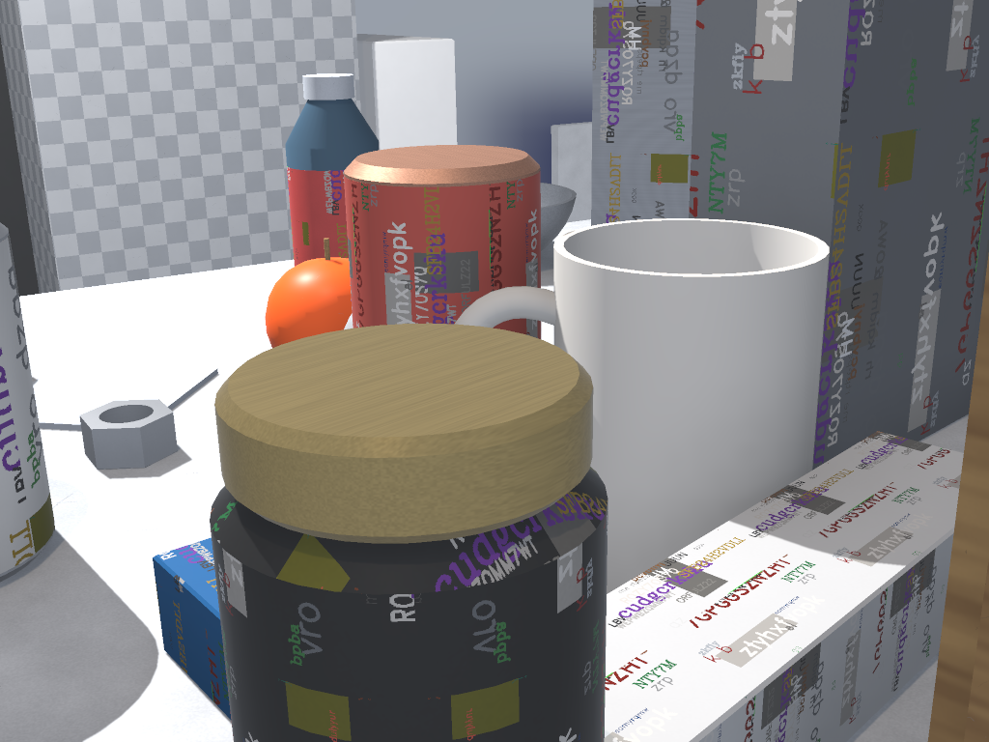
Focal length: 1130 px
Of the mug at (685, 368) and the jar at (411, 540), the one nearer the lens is the jar.
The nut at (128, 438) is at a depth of 17 inches.
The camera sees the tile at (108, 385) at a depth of 21 inches.
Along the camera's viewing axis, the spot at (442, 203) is 14 inches out.
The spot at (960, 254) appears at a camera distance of 17 inches.
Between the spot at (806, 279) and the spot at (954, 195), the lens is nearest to the spot at (806, 279).
